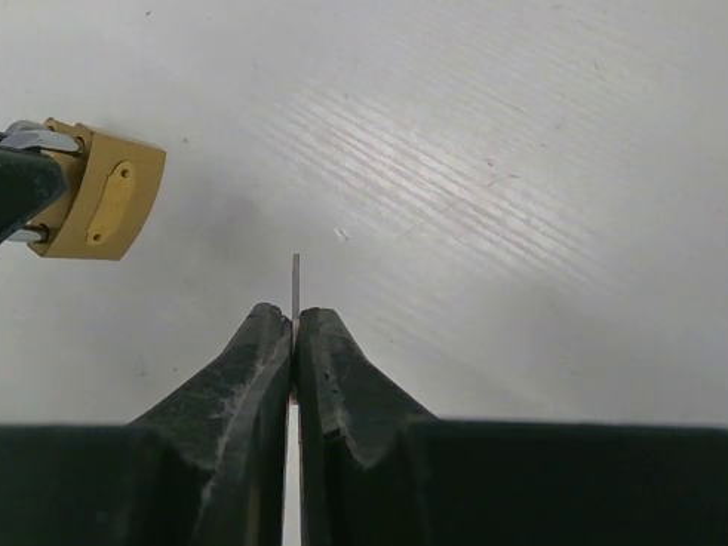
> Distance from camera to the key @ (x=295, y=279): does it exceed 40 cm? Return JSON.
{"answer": false}
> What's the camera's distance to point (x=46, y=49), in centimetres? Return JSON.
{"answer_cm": 31.5}
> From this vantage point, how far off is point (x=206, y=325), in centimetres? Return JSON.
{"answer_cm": 29.1}
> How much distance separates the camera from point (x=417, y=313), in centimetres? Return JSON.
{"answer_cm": 27.0}
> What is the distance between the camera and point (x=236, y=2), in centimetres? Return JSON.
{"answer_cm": 29.2}
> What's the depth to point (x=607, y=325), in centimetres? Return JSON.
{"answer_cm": 25.4}
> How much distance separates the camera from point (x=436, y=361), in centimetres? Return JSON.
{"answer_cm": 26.8}
